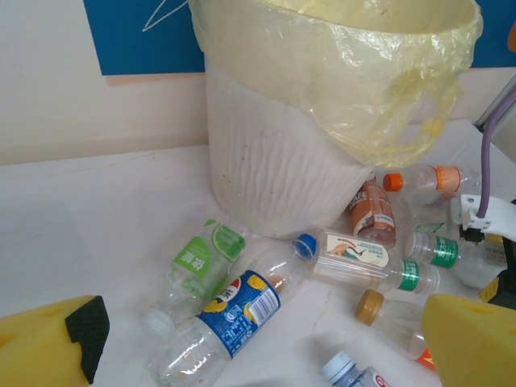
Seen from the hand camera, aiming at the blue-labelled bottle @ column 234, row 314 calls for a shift down.
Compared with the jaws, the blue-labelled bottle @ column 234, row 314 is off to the left.
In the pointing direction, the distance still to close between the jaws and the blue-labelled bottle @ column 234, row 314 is 6.3in.
